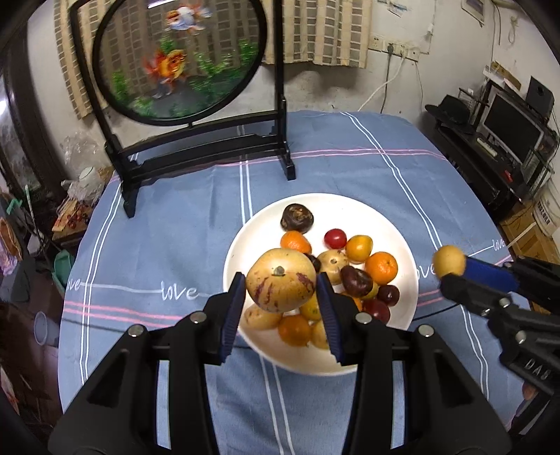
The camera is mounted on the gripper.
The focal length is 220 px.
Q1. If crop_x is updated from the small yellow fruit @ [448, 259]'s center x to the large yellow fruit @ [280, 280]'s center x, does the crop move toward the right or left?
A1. left

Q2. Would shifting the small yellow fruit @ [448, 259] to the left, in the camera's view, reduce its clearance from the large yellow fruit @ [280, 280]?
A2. yes

